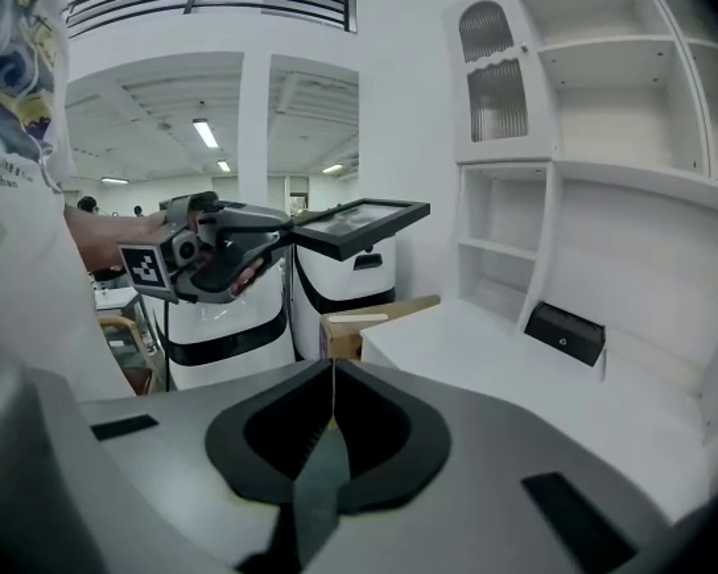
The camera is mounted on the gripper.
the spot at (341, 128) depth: 274 cm
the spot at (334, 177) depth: 396 cm
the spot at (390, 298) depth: 113 cm
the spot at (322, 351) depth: 78 cm
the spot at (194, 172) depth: 327 cm
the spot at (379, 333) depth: 57 cm
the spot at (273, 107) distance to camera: 184 cm
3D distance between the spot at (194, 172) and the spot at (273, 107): 309 cm
